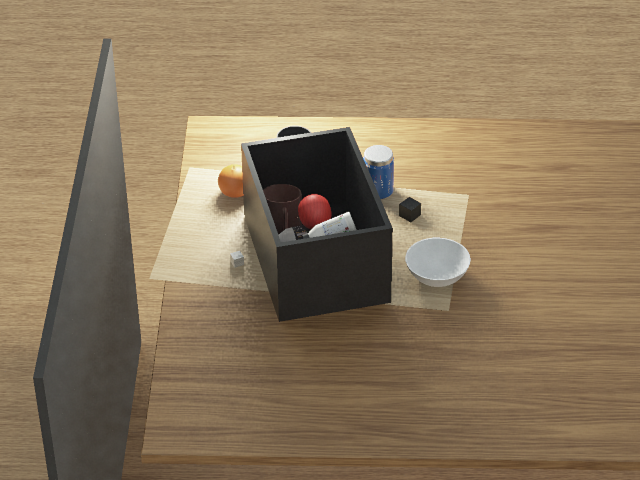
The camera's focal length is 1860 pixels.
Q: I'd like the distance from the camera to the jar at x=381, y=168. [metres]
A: 4.41 m.
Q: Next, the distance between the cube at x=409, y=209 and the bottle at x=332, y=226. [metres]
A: 0.35 m.
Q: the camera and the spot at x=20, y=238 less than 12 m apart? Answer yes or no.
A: Yes.
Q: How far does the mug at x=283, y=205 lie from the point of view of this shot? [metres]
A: 4.30 m.
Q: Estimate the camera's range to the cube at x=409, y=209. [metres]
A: 4.39 m.
